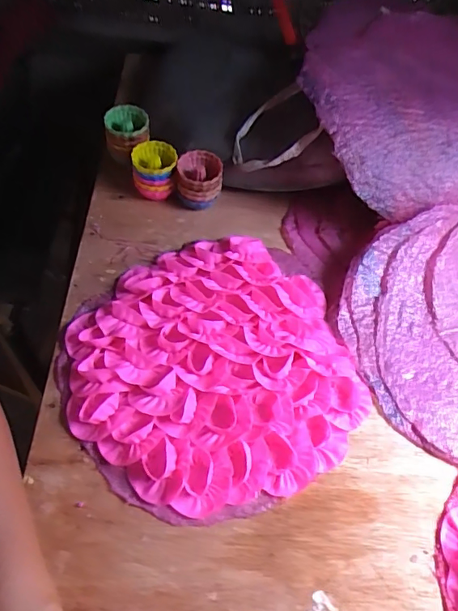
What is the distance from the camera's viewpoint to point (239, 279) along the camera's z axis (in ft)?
2.015

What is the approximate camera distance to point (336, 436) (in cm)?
53.1

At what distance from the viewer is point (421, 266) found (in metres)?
0.649

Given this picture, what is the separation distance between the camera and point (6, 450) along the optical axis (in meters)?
0.419

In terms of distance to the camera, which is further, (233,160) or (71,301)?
(233,160)

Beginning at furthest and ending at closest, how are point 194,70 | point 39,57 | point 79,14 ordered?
1. point 79,14
2. point 39,57
3. point 194,70

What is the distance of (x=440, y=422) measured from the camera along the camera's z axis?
0.551 metres

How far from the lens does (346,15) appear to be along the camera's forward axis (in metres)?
0.838

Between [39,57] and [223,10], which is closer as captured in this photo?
[39,57]

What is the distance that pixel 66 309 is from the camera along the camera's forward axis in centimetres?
60.3

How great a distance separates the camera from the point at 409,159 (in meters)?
0.629

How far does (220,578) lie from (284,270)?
383 millimetres

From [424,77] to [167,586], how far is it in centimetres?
73.9

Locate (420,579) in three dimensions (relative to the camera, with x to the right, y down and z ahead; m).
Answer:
(0.185, 0.265, 0.469)

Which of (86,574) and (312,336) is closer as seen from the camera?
(86,574)

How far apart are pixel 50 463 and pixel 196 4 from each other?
44.48 inches

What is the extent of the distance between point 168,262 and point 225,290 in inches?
3.41

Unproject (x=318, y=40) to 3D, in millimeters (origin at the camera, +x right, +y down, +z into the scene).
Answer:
(140, -415, 758)

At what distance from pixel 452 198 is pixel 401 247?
0.099 metres

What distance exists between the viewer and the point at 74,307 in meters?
0.603

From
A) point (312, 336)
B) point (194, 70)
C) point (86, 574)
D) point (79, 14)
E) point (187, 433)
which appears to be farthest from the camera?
point (79, 14)

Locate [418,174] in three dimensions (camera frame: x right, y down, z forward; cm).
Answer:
(24.7, -17.0, 63.0)

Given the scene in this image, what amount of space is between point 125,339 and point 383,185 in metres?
0.381
